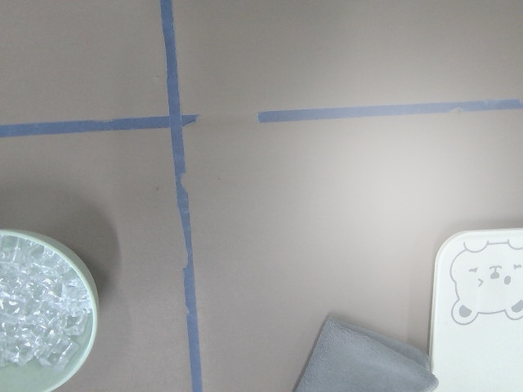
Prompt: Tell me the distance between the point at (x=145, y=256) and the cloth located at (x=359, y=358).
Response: Roughly 0.229 m.

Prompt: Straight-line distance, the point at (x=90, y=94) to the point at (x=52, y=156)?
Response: 0.062 m or so.

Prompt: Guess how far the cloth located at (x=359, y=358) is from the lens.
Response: Roughly 0.371 m from the viewpoint.

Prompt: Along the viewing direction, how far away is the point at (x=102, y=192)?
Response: It's 0.329 m away.

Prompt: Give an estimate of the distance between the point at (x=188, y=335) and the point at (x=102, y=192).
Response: Somewhere around 0.156 m.

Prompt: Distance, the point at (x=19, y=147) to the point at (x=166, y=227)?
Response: I'd say 0.138 m.

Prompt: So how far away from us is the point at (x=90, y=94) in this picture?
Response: I'd say 0.316 m.

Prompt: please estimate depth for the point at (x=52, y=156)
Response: Its depth is about 0.319 m.

